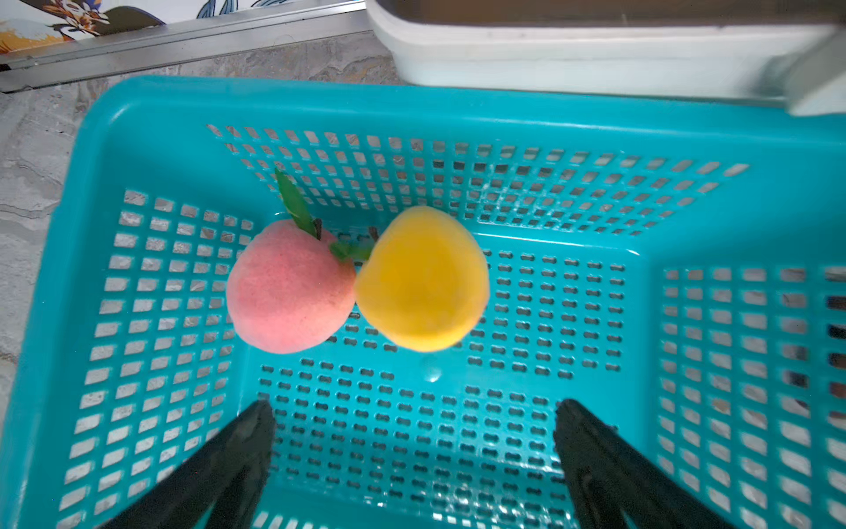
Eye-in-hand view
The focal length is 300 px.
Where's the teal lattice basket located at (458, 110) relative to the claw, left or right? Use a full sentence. Relative to my fingers, the teal lattice basket located at (458, 110) is on my right.
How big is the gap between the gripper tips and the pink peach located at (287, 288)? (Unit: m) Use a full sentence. The pink peach located at (287, 288) sits 0.096 metres from the gripper's fingertips.
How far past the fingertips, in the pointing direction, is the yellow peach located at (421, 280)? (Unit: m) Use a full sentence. Counting only the direction the gripper points, the yellow peach located at (421, 280) is ahead of the jaw tips by 0.055 metres.
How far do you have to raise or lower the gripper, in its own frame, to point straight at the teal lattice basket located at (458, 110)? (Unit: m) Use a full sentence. The gripper's vertical error to the teal lattice basket located at (458, 110), expressed in its own frame, is 0.081 metres up.
